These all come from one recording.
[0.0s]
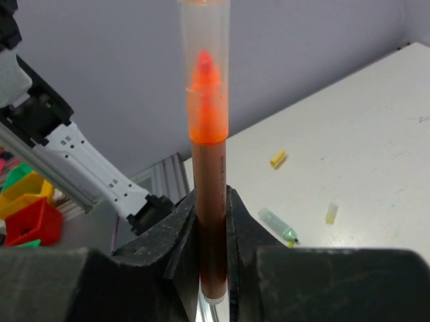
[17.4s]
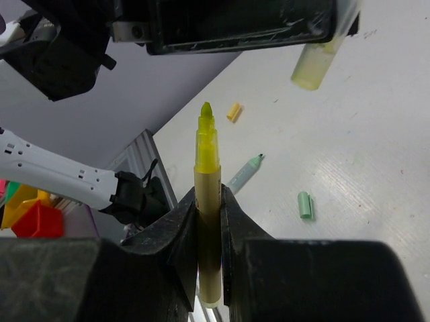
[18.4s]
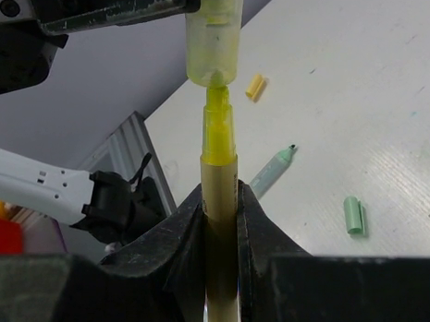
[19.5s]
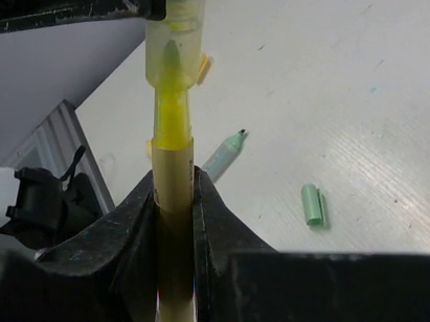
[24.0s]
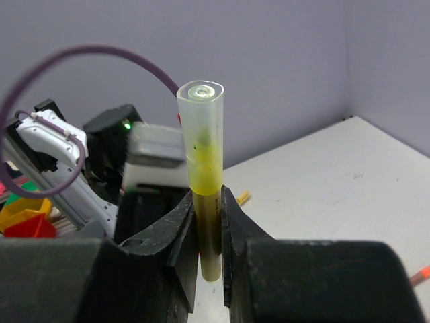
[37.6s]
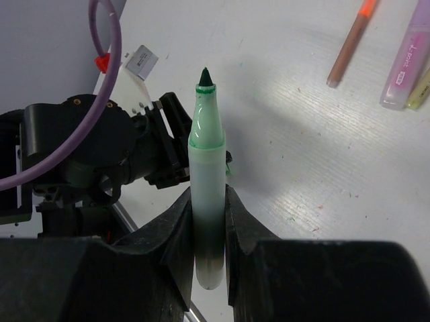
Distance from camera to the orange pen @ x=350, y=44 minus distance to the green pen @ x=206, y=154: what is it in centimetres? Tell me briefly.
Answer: Roughly 20 centimetres.
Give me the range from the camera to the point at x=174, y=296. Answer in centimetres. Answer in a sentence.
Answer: I'd say 6 centimetres.
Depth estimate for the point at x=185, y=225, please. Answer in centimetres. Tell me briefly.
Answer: Looks like 9 centimetres.
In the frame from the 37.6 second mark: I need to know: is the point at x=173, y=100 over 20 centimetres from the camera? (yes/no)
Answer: yes
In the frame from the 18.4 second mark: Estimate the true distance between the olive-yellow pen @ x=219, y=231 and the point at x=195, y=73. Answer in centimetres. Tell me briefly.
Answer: Best guess: 5 centimetres.
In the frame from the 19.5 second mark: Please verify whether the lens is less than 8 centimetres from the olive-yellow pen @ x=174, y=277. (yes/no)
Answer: no
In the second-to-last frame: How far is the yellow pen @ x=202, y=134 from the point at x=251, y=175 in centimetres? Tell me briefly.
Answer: approx 75 centimetres
